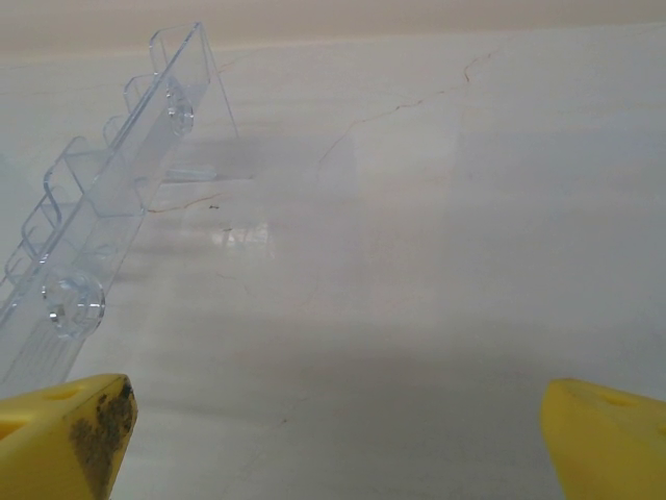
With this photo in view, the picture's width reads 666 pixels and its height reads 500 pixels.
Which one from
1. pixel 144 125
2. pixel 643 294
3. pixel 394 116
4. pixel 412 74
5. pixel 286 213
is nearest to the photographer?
pixel 144 125

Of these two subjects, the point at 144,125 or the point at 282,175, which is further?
the point at 282,175

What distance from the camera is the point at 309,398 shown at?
0.559 ft

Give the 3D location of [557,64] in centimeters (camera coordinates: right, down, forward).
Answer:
(17.9, -14.7, 32.0)

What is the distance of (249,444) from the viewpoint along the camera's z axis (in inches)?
6.35

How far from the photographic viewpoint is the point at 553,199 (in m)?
0.227

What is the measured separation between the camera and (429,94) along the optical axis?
313 millimetres

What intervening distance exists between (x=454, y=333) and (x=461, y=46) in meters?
0.286

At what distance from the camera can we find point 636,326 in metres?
0.174

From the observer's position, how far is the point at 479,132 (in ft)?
0.901

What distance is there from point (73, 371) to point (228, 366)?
77mm

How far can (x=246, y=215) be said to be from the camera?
0.813 ft

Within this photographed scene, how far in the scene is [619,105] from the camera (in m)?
0.276

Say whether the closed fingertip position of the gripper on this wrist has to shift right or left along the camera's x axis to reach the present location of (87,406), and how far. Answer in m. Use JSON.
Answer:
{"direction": "left", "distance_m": 0.048}

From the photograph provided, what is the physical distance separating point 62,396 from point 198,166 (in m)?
0.229

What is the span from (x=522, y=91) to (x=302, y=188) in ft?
0.603

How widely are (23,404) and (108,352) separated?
0.134 metres

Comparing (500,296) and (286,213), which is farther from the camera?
(286,213)

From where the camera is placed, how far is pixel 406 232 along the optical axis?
224mm

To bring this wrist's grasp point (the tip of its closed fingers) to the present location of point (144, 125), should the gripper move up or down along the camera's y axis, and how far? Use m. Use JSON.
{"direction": "up", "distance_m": 0.080}

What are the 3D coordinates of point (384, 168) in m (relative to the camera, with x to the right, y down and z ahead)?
(0.034, -0.052, 0.262)

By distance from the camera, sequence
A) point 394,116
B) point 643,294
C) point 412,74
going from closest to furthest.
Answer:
point 643,294
point 394,116
point 412,74

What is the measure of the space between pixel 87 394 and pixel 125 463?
107 millimetres

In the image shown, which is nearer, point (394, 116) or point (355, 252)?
point (355, 252)

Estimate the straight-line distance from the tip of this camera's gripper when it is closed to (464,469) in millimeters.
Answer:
84

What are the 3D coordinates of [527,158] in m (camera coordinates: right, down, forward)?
(0.121, -0.056, 0.252)

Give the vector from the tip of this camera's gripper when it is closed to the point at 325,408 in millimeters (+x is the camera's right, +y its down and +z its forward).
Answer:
(-4, 31, 73)
